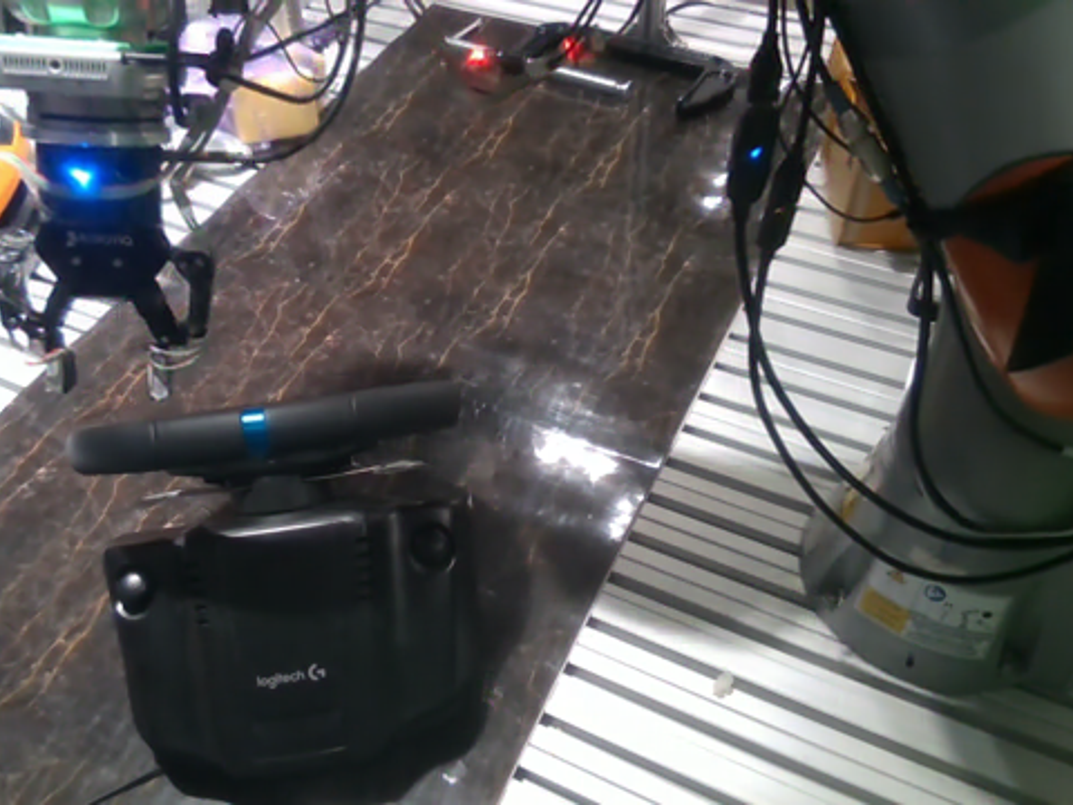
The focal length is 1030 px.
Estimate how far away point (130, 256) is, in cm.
66.9
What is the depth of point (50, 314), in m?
0.678
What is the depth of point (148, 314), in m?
0.677
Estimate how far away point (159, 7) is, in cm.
61.7
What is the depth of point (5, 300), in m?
0.674
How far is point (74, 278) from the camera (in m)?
0.665
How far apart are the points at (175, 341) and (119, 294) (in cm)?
4.7
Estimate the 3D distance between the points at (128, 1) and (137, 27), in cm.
1.7
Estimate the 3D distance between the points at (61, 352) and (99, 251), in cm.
8.3
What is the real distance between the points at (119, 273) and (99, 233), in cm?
2.9
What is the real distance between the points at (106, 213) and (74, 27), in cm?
10.8
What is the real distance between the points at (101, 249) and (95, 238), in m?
0.008
